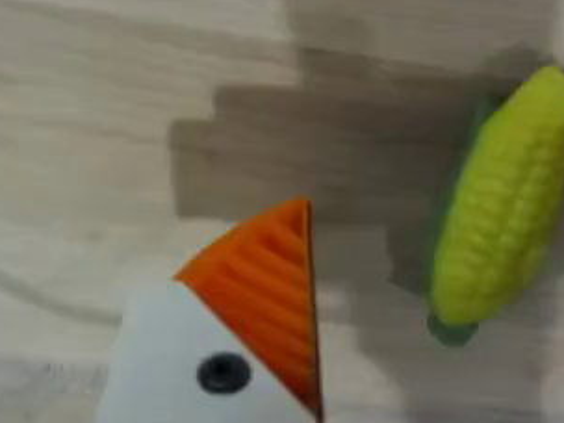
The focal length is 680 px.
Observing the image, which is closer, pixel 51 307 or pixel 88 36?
pixel 88 36

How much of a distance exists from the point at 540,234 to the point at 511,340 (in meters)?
0.072

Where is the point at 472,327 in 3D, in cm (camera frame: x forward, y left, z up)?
(20.8, -6.0, -3.6)

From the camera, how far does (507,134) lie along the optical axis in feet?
0.570

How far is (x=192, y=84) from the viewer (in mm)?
189

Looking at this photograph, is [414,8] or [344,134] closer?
[414,8]

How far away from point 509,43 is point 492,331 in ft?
0.347

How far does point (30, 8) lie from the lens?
0.176 metres

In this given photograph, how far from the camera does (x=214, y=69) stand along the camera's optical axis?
18.6 centimetres

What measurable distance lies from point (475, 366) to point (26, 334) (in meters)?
0.162

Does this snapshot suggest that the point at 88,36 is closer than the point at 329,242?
Yes

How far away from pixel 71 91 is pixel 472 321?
0.443 ft

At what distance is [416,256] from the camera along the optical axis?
22.3 centimetres

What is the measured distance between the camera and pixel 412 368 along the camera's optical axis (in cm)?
24.6

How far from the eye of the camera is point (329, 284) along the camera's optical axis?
22.9 cm

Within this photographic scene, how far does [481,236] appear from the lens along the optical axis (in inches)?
7.16

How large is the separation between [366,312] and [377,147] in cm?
6.4

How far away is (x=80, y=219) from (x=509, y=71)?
0.449 feet

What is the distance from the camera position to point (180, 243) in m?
0.221

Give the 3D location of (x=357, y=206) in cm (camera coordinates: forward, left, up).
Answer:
(21.3, -2.4, 0.1)

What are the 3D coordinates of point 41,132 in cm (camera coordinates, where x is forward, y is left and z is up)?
(19.9, 6.9, 2.3)

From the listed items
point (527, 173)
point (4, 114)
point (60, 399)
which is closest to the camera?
point (527, 173)

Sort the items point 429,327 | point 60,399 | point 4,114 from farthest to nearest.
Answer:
point 60,399
point 429,327
point 4,114
